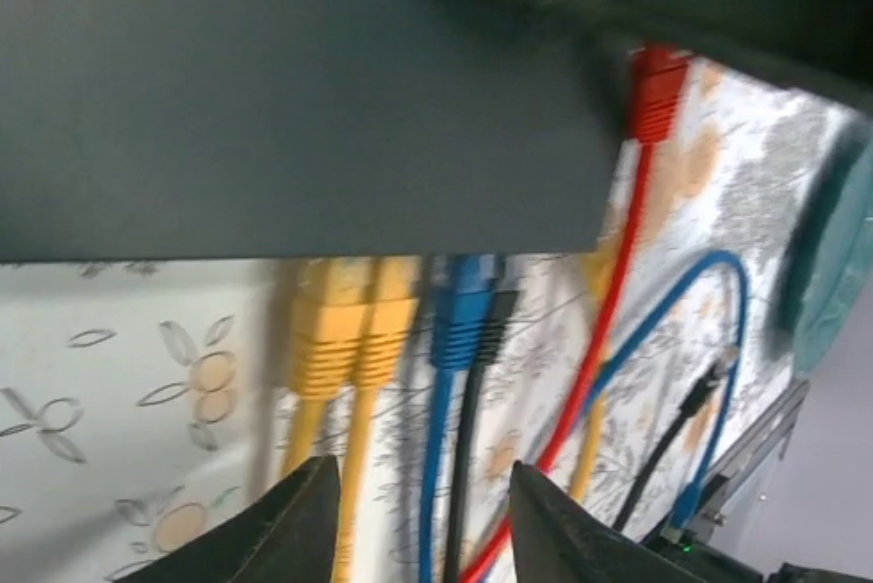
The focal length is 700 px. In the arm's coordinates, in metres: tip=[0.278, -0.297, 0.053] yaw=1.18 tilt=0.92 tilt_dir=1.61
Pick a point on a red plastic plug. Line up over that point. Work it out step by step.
Red plastic plug: pixel (661, 68)
Where the gripper would land: (305, 414)
Gap right in the picture ≈ 0.085 m
Gap up in the picture ≈ 0.074 m
Picture right, in the arm's axes = (cos(yaw), sin(yaw)) = (cos(1.18), sin(1.18)) = (0.381, 0.925)
Picture up, in the arm's axes = (-sin(yaw), cos(yaw)) = (-0.925, 0.381)
Move = gap right · picture right + gap up · picture up = 0.085 · (0.381, 0.925) + 0.074 · (-0.925, 0.381) = (-0.036, 0.107) m
New position = tip + move = (0.278, -0.297) + (-0.036, 0.107) = (0.242, -0.190) m
Length of the move = √((-0.036)² + 0.107²) = 0.113 m
Lined up before the move (within 0.02 m)? 0.113 ≥ 0.02, so no
